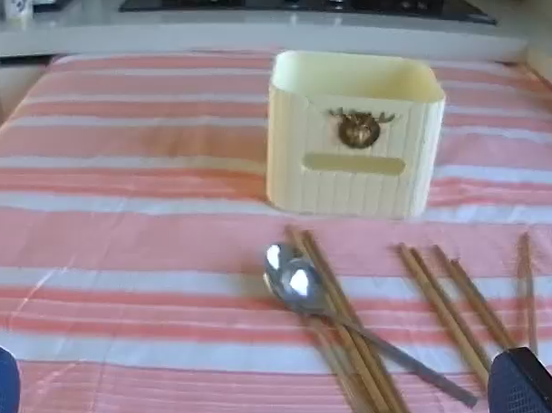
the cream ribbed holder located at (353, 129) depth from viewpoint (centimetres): 49.1
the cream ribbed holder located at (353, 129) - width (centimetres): 15.6
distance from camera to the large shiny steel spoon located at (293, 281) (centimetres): 41.8
